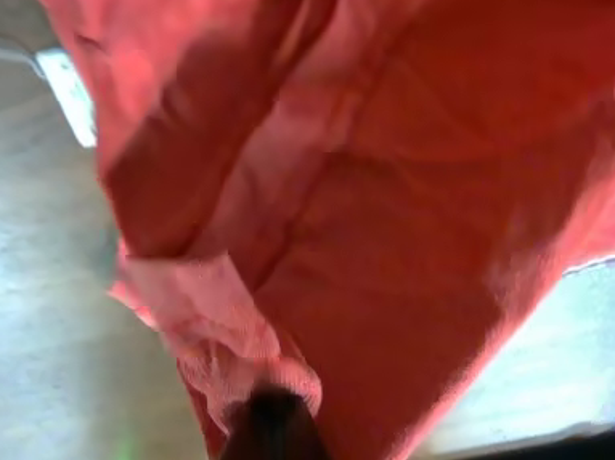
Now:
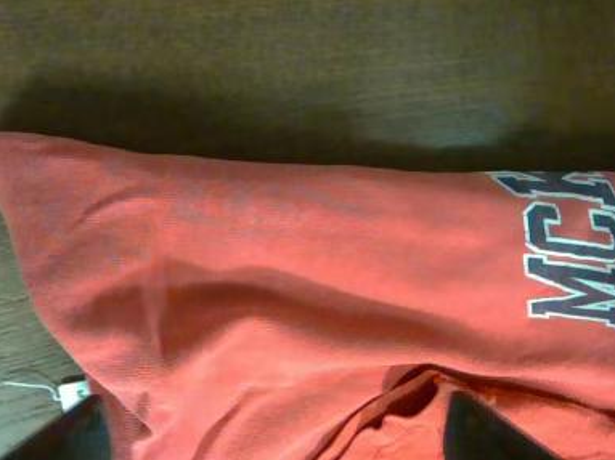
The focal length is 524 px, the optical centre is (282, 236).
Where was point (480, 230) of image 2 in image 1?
out of view
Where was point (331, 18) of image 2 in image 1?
out of view
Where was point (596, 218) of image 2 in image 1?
out of view
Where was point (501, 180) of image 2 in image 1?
out of view
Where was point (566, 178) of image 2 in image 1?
out of view
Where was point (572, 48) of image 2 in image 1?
out of view
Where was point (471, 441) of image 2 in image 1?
on the gripper
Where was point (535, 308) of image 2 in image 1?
out of view
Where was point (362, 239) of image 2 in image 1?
out of view
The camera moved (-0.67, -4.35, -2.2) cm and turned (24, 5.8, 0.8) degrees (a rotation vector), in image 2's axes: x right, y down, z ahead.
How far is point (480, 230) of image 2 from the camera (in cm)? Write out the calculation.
In image 1: out of view, so can't triangulate
Depth ≈ 17.3 cm
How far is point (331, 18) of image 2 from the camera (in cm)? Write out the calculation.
In image 1: out of view, so can't triangulate
Depth ≈ 15.7 cm
